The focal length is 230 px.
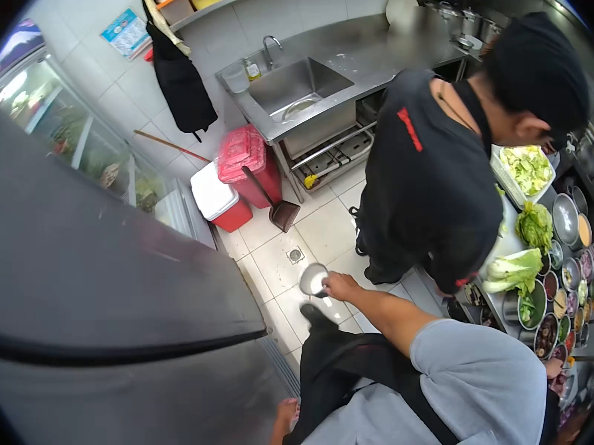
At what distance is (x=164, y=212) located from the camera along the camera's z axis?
1212mm

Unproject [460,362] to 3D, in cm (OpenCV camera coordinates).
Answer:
(19.1, 16.3, 17.8)

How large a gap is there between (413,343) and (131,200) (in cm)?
126.3

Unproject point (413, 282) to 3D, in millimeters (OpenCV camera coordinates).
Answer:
(757, 388, 1319)

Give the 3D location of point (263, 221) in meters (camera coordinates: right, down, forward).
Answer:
(-0.261, -0.011, 1.752)

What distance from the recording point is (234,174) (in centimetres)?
126.0

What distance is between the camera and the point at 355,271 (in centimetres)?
148.2

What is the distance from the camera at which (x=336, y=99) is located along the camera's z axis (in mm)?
1040

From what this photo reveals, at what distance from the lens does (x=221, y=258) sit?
1.297 m

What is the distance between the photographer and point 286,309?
144.8 centimetres

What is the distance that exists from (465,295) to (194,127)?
66.53 inches

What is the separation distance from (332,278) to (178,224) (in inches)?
39.84

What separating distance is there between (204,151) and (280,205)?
706mm

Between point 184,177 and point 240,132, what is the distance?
0.569m

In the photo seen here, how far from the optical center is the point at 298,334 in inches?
53.06

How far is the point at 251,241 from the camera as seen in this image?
1719 mm

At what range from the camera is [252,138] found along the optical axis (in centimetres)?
132.3

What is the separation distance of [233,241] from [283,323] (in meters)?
0.744
